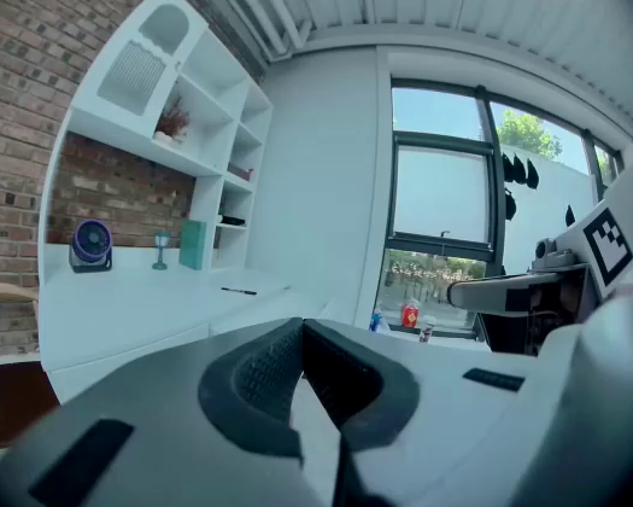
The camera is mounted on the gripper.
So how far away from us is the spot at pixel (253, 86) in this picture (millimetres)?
800

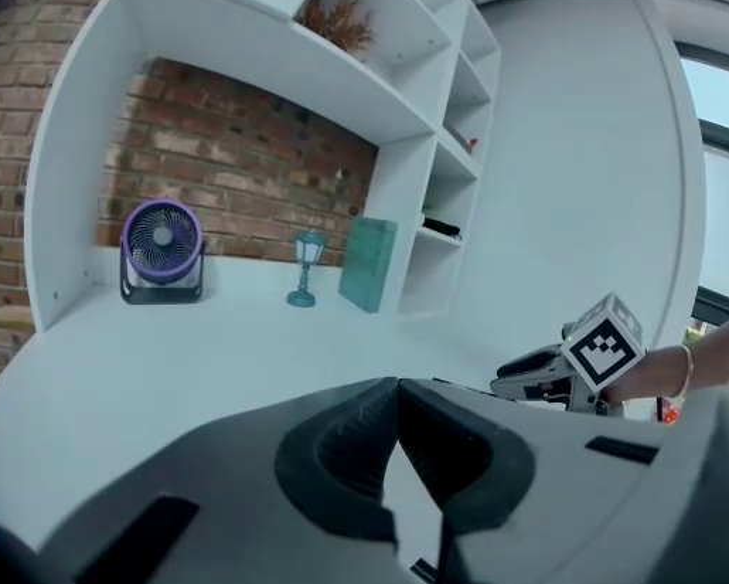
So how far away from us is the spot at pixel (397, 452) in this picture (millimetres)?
191

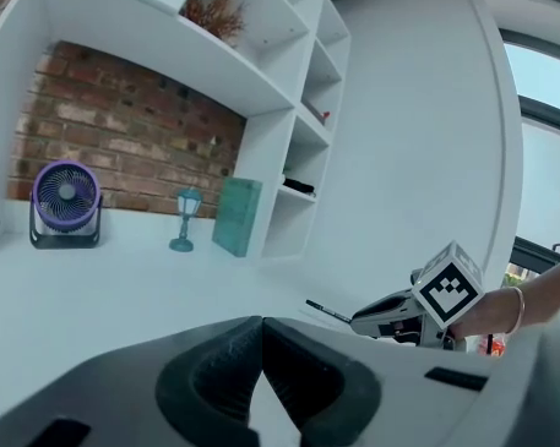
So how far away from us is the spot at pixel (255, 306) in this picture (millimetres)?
329

